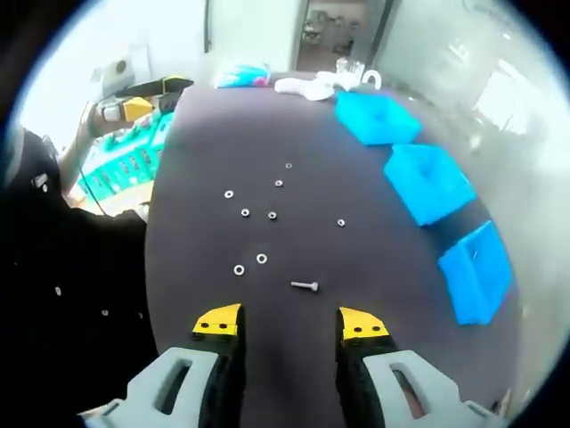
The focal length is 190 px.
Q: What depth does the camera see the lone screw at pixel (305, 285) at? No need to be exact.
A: That's 17 cm.
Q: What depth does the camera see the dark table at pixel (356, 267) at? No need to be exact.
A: That's 19 cm.
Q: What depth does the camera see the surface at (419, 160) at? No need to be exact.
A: That's 28 cm.
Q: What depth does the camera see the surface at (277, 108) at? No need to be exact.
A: That's 33 cm.
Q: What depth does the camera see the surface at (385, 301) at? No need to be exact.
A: That's 17 cm.
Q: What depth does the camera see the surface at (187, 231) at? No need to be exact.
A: That's 18 cm.
